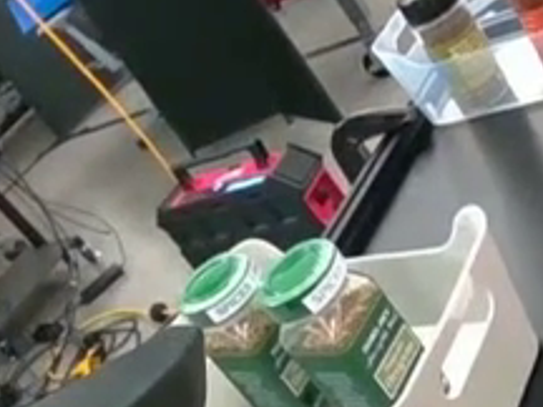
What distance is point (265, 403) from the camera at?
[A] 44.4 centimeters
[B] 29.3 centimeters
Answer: A
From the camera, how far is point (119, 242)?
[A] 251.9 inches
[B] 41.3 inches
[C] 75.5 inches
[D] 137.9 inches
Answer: D
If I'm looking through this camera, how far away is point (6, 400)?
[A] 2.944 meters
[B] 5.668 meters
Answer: A
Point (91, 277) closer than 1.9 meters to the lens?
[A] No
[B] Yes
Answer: A
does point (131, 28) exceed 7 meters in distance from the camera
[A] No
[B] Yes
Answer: A
